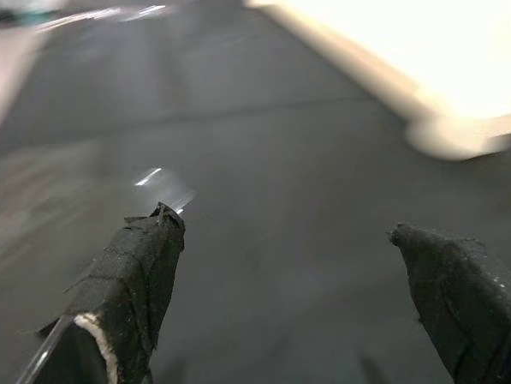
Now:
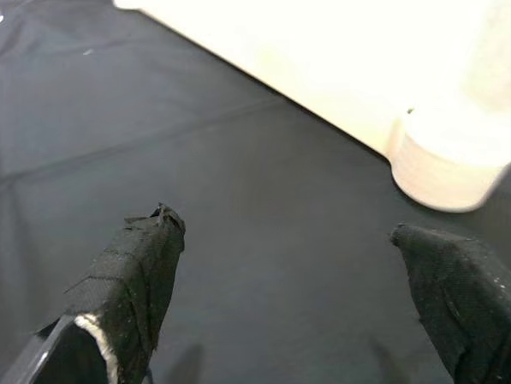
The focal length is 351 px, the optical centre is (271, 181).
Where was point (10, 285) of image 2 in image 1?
hidden
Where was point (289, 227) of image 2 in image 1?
hidden
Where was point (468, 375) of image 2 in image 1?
on the gripper
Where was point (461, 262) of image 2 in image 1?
on the gripper
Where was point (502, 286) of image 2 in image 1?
on the gripper
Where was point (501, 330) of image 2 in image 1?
on the gripper
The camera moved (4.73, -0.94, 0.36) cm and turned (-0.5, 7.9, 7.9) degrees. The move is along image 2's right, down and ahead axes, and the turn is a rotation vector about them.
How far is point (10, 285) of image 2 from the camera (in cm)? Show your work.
Same point in image 1: hidden, so can't triangulate
Depth by eye ≈ 20.1 cm
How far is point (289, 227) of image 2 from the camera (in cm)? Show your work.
Same point in image 1: hidden, so can't triangulate
Depth by eye ≈ 23.8 cm
